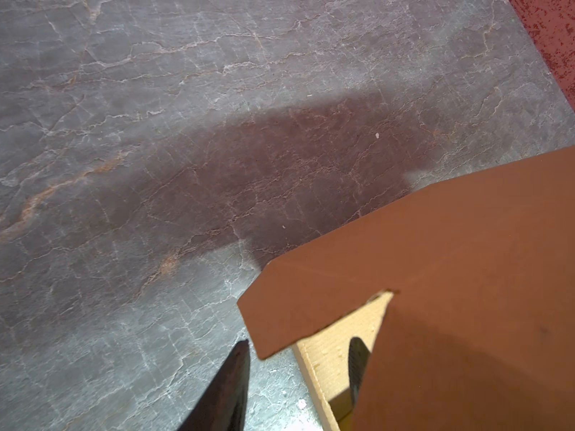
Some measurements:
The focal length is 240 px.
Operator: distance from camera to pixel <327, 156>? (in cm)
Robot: 28cm
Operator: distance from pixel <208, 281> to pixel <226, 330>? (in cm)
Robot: 4cm
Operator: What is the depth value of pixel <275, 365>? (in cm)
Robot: 21cm
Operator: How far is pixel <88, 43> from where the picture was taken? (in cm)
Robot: 25cm
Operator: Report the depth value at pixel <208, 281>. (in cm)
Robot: 22cm
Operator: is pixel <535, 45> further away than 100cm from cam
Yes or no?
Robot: no
